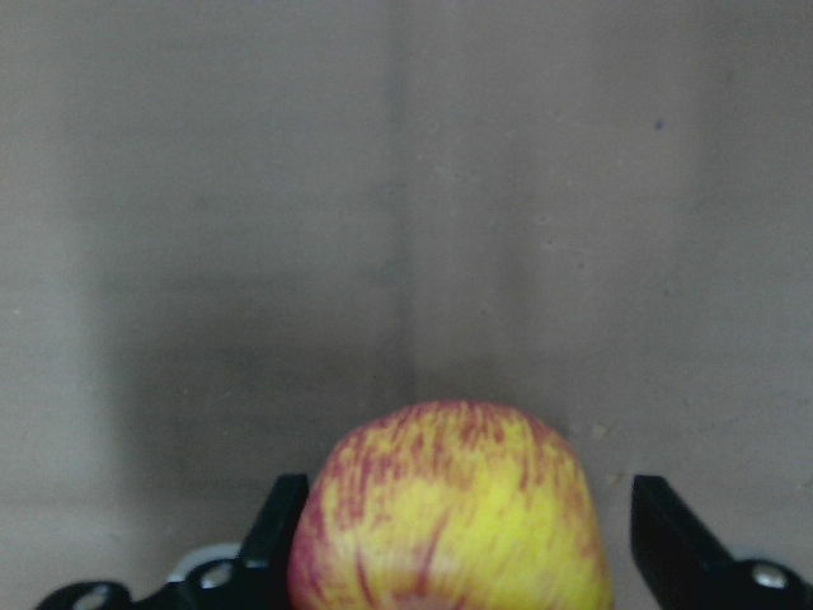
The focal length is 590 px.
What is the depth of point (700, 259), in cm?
14.8
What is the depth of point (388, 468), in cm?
11.3
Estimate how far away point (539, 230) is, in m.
0.15
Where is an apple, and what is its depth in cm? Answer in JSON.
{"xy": [452, 507], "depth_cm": 10.6}
